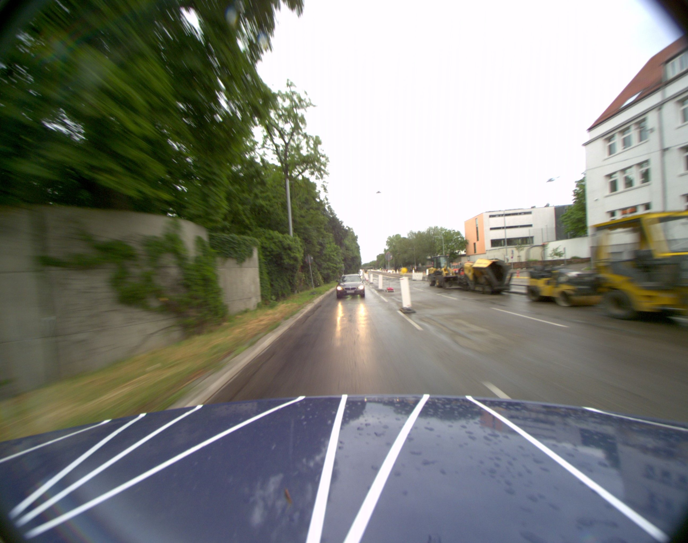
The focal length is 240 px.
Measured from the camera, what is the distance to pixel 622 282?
6.28 metres

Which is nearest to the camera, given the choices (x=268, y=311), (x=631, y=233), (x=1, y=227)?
(x=1, y=227)

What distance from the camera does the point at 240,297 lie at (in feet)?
37.4

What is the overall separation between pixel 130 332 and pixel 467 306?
11273 millimetres

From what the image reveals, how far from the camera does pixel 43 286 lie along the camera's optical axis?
5.44 m

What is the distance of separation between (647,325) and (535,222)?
66224 millimetres

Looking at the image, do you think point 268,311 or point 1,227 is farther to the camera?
point 268,311

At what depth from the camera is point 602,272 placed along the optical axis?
6.80 meters

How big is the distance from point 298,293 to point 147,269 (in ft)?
48.0

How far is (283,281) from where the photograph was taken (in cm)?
1628

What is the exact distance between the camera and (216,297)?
8.76 m

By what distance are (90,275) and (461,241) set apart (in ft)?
247

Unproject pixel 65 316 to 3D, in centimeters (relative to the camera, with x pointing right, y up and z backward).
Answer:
(-645, -98, -557)

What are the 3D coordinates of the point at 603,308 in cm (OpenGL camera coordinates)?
(721, -96, -675)

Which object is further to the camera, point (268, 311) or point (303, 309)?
point (268, 311)

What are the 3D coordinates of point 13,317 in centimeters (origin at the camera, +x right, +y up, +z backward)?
(-725, -95, -528)

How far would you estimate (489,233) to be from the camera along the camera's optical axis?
59.4 meters

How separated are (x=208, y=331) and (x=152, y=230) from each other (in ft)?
11.1

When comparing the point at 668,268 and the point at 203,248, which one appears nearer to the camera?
the point at 668,268

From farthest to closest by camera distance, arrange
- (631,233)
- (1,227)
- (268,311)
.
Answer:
1. (268,311)
2. (631,233)
3. (1,227)

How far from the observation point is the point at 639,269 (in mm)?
6336

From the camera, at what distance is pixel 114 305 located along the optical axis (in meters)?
5.94

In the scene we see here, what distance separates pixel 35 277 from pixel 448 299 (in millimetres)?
14019
